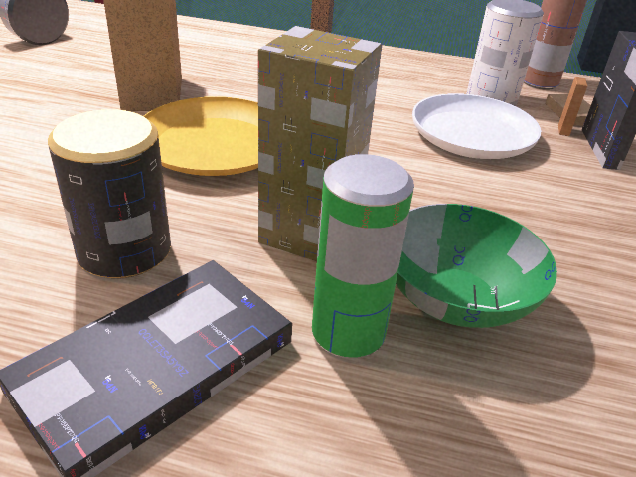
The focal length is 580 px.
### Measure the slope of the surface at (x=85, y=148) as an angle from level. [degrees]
2

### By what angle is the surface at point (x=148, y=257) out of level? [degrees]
90

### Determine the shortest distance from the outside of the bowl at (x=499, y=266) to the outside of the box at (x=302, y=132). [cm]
3.7

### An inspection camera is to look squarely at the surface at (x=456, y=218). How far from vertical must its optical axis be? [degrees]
70

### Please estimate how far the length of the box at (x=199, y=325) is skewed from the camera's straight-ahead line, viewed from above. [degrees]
42

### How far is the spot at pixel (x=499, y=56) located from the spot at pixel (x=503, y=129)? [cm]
9.0

